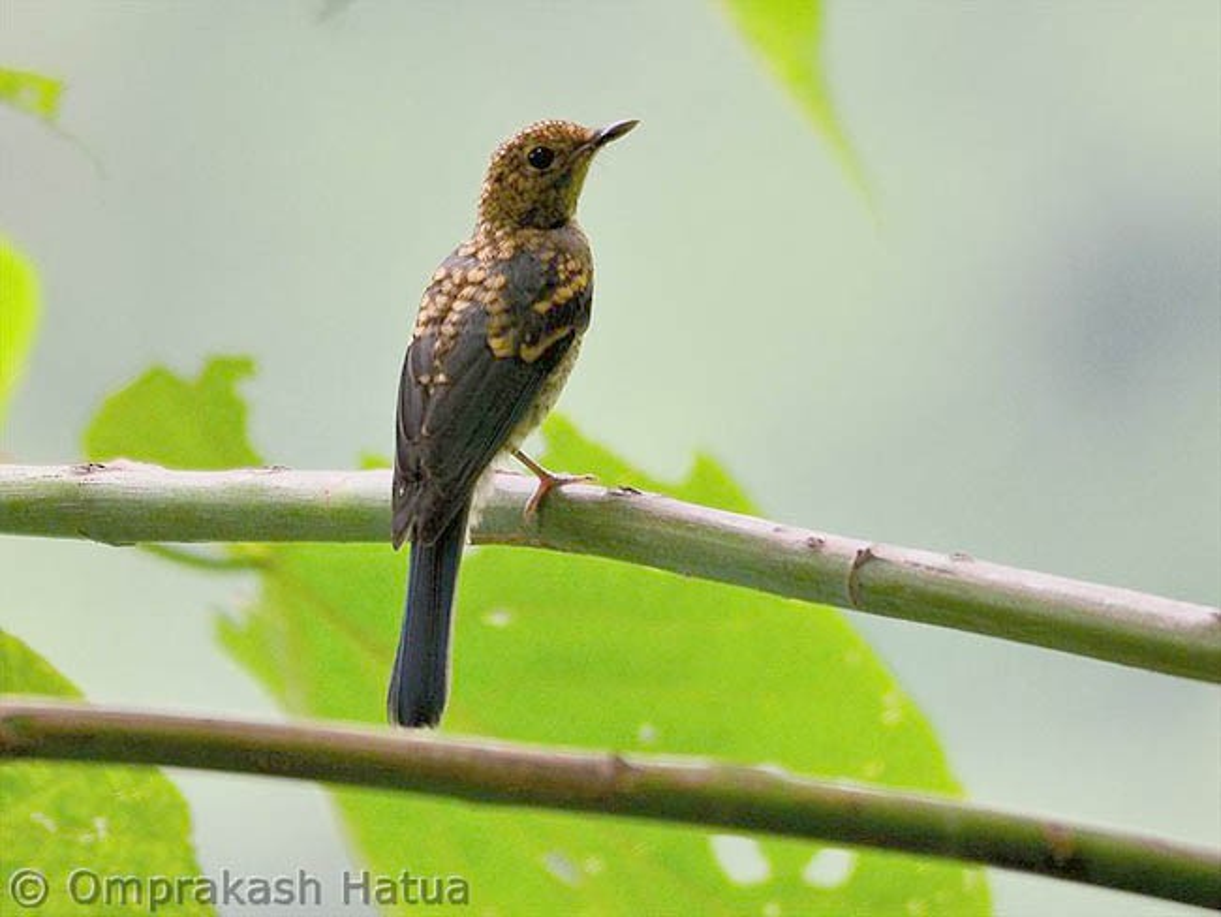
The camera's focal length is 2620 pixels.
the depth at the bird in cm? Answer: roughly 59.9 cm
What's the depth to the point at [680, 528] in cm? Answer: roughly 39.7 cm
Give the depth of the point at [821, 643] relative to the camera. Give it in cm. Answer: roughly 42.1 cm
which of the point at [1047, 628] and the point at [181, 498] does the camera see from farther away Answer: the point at [181, 498]
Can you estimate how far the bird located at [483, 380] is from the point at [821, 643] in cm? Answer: roughly 19.5 cm
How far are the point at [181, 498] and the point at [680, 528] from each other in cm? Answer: roughly 7.9 cm
